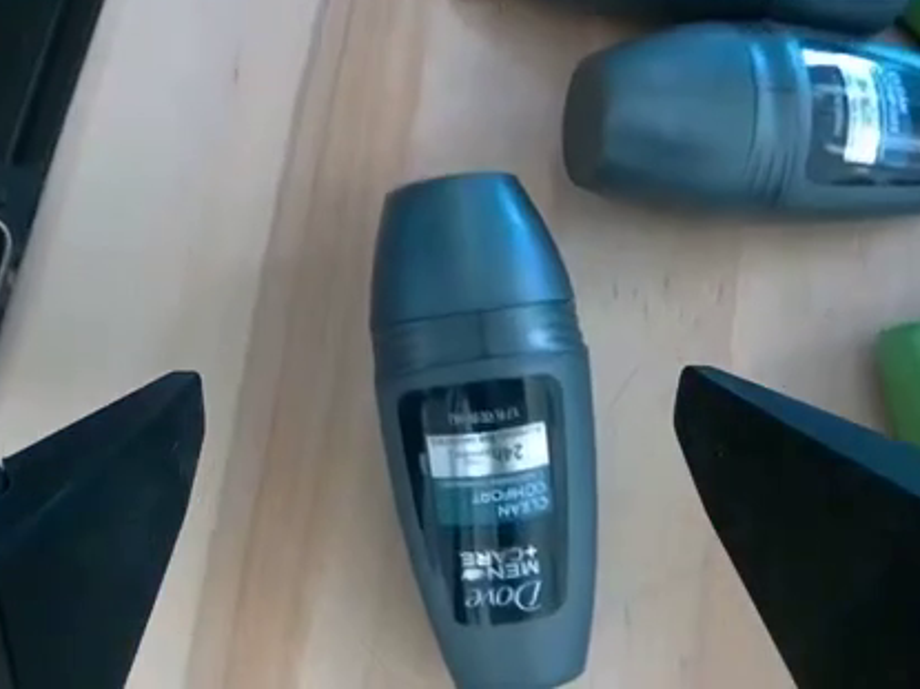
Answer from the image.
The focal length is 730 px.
(1) Sideways adjustment for the grey oval bottle at [479, 413]? Roughly is fine. Tell me briefly.
Solution: Roughly 7 millimeters to the right.
(2) Looking down the gripper's axis, how far ahead of the tips is the grey oval bottle at [479, 413]? Roughly is fine. Tell me briefly.
Solution: Looks like 29 millimeters.
